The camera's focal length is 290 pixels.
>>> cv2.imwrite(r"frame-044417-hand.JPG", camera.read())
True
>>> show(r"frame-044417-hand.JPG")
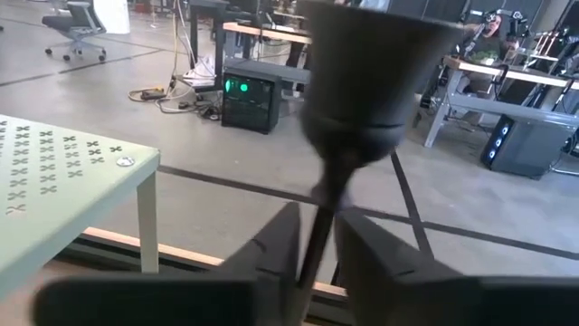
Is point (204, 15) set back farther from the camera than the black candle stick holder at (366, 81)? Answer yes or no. Yes
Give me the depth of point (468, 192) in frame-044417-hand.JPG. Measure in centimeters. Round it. 218
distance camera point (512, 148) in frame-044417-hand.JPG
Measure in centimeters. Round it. 245
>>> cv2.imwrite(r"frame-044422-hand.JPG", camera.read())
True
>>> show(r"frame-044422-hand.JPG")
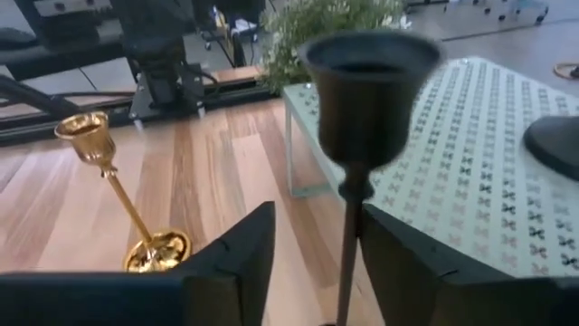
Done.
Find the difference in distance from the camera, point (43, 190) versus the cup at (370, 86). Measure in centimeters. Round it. 32
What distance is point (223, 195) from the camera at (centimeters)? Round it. 36
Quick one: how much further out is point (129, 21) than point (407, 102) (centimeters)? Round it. 16
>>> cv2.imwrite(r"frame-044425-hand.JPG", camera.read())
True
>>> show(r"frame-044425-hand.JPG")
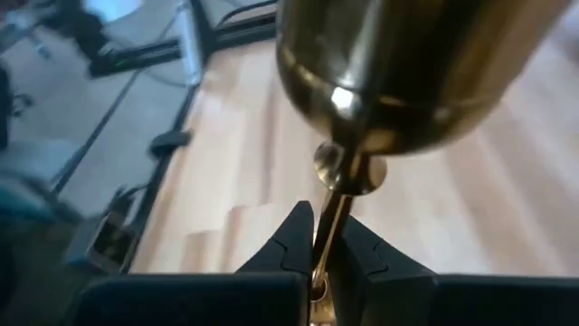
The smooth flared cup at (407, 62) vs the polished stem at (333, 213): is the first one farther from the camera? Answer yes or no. No
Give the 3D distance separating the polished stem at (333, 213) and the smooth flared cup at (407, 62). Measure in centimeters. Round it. 4
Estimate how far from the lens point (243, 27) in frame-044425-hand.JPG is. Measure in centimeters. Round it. 59
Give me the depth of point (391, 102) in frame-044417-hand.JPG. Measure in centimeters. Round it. 8
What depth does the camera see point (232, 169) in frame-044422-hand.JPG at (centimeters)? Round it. 40
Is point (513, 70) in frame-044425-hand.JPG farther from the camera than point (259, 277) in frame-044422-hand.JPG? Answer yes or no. No
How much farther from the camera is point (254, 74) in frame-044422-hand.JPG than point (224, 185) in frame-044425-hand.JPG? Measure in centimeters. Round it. 28
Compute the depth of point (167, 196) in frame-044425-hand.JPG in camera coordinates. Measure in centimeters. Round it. 35
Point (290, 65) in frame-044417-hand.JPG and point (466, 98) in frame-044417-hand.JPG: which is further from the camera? point (290, 65) in frame-044417-hand.JPG
